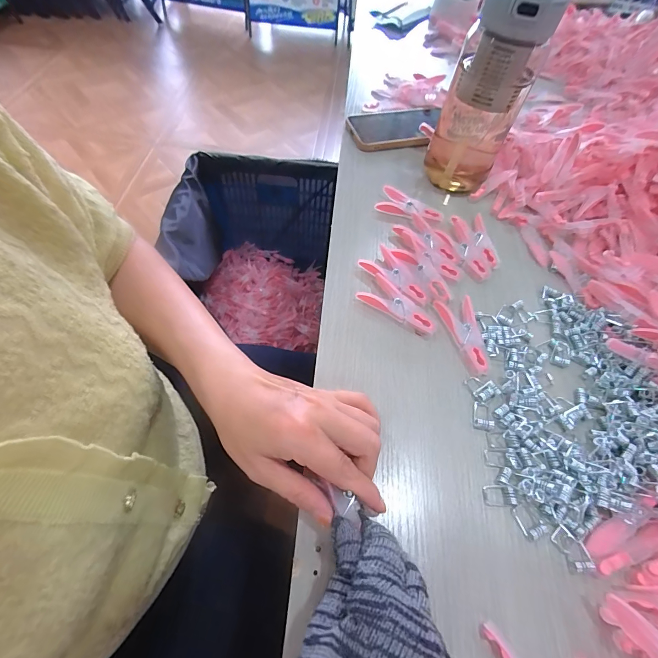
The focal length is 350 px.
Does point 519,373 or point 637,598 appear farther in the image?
point 519,373

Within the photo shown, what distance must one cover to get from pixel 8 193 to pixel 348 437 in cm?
23.5

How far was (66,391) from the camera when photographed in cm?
19.3

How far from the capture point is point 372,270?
36.0 centimetres

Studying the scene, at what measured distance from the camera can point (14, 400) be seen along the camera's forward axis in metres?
0.17

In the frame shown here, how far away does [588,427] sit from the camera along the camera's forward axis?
291 mm

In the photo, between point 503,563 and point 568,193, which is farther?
point 568,193

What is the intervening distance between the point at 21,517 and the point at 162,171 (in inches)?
66.65

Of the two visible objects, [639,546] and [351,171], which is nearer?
[639,546]

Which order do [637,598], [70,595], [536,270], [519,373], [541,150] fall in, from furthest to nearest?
[541,150], [536,270], [519,373], [637,598], [70,595]

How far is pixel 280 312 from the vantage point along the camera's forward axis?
102.0 cm

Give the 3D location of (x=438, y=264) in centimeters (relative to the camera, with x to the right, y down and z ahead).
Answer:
(11.4, -6.7, 36.6)

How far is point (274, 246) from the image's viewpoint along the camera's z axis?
131.2 centimetres

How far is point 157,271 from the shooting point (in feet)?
1.08

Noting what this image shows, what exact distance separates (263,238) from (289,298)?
0.33m

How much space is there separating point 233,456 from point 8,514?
0.11 m

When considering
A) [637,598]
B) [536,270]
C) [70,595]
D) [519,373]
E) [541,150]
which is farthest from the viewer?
[541,150]

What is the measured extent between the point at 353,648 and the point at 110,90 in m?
2.53

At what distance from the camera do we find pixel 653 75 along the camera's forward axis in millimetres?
570

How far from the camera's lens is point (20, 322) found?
17.1cm

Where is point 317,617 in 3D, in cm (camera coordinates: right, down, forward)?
(-0.6, 15.2, 18.6)

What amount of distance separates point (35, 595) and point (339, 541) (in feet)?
0.50

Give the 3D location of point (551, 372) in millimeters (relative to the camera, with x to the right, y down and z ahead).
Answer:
(200, 39, 317)
